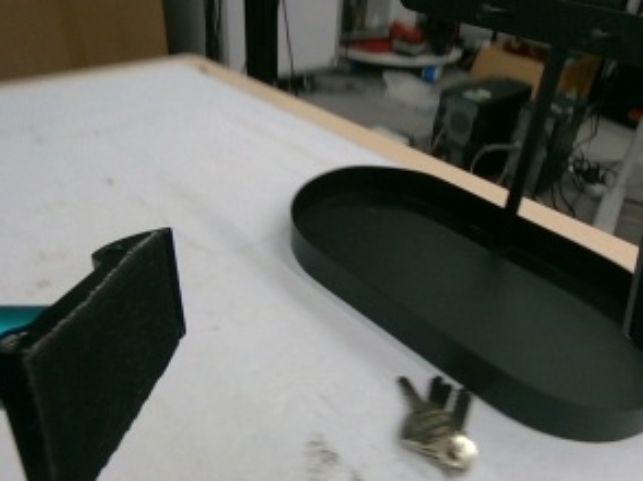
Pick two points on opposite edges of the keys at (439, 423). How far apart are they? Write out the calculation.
Real size: about 3.4 cm
Edges: (402, 425), (464, 422)
Size in the image = sqrt((464 - 402)^2 + (425 - 422)^2) = 62 px
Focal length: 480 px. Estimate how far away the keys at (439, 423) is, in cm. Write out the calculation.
Distance = focal length * real size / size in the image = 480 * 3.4 / 62 = 26.3 cm
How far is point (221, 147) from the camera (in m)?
0.514
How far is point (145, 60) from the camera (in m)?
1.971
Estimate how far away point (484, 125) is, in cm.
168.2
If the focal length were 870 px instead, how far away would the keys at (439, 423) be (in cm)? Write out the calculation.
Distance = focal length * real size / size in the image = 870 * 3.4 / 62 = 47.7 cm
